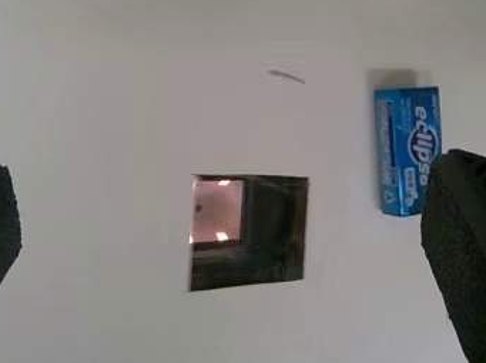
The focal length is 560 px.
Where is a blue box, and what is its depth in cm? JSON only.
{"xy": [409, 140], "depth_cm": 32.2}
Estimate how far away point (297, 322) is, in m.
0.316
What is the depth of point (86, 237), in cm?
25.9
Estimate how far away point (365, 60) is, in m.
0.339
